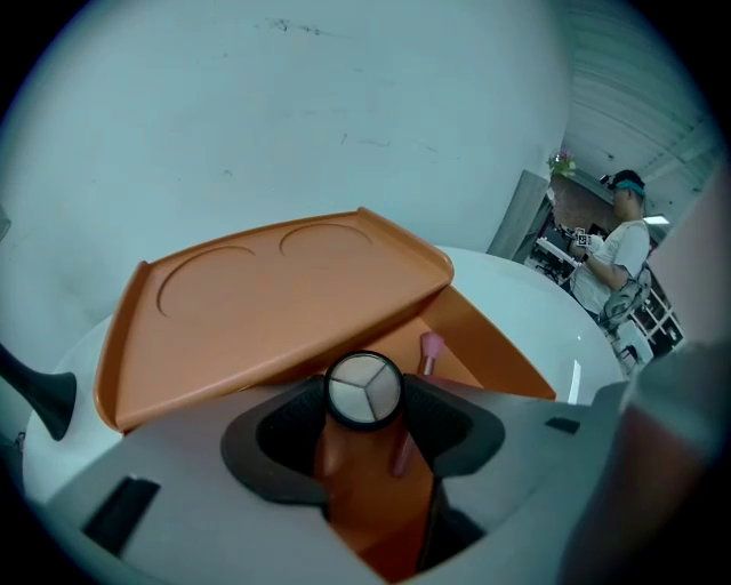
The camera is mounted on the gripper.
Give a pixel on the compact, and its distance along the optical axis in inches. Write "can't see it" for anything that's not in the picture.
<366, 391>, 3.4 inches
